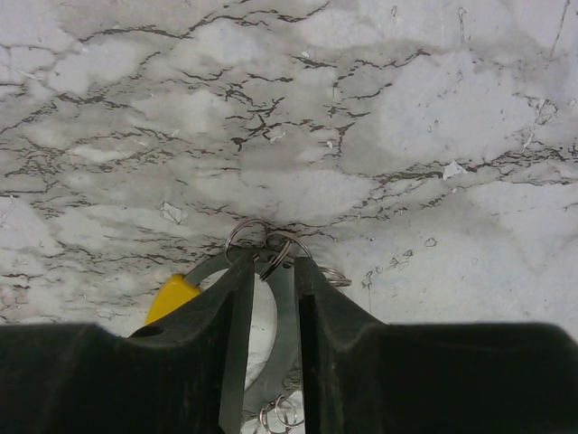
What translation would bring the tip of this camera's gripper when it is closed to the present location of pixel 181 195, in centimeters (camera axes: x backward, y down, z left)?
(-0.1, -2.8, 3.9)

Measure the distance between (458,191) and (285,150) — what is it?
0.265 feet

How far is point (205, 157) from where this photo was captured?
0.143 m

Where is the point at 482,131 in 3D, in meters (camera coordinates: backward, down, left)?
(-0.148, -0.036, -0.080)

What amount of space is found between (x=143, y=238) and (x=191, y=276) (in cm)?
2.8

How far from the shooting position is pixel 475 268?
0.600 ft

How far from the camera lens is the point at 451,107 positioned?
0.142 m

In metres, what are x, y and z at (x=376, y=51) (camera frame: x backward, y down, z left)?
(-0.130, -0.061, -0.031)

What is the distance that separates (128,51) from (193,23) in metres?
0.025

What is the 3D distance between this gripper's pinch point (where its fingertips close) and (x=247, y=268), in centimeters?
2.3

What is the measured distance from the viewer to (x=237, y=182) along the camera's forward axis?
14.9cm

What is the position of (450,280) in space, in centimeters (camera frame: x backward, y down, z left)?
(-18.5, 3.2, -8.3)

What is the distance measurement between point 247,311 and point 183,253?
5.6 centimetres

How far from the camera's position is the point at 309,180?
15.1cm

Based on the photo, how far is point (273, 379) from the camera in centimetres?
20.8

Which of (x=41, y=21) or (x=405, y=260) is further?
(x=405, y=260)

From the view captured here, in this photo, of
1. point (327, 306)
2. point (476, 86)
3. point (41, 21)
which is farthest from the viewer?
point (476, 86)

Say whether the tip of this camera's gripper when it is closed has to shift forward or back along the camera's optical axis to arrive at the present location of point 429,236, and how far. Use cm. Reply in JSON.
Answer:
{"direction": "forward", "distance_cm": 2.1}

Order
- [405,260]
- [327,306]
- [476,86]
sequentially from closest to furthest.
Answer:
[327,306] < [476,86] < [405,260]

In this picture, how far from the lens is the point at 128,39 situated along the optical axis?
12.1cm

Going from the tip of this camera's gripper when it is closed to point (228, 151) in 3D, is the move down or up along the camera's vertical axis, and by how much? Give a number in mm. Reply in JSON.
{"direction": "up", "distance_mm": 45}

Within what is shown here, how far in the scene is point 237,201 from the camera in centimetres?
15.3

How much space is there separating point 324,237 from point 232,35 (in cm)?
9.1

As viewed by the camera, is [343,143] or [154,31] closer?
[154,31]

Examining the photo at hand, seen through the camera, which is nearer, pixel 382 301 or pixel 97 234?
pixel 97 234

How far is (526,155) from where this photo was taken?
0.154 meters

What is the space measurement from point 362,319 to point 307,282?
3.1 cm
